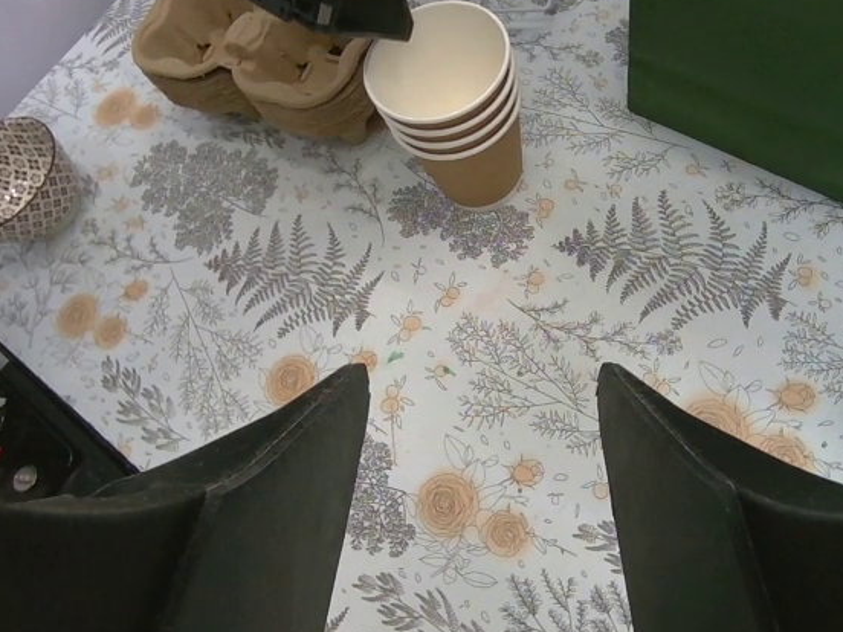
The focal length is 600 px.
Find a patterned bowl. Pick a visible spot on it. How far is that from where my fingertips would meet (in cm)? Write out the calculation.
Where the fingertips would meet: pixel (480, 378), depth: about 14.9 cm
Patterned bowl: pixel (35, 173), depth: about 48.9 cm
Ahead = object depth - fingertip depth = 48.9 - 14.9 = 34.0 cm
Right of the fingertips: about -37.0 cm
Down from the fingertips: about -12.5 cm
Total distance = sqrt(ahead^2 + right^2 + down^2) = sqrt(34.0^2 + (-37.0)^2 + (-12.5)^2) = 51.8 cm
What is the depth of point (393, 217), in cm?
47.2
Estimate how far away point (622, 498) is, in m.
0.12
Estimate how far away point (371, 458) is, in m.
0.40
